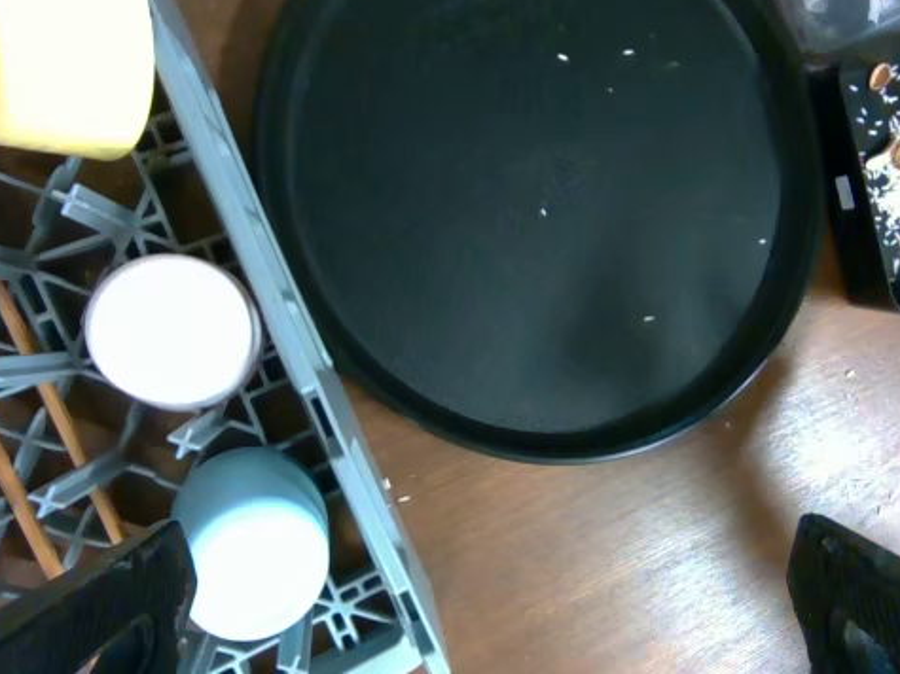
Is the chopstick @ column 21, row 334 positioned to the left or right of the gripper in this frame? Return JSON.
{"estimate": "left"}
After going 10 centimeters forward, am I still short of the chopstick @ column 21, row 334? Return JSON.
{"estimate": true}
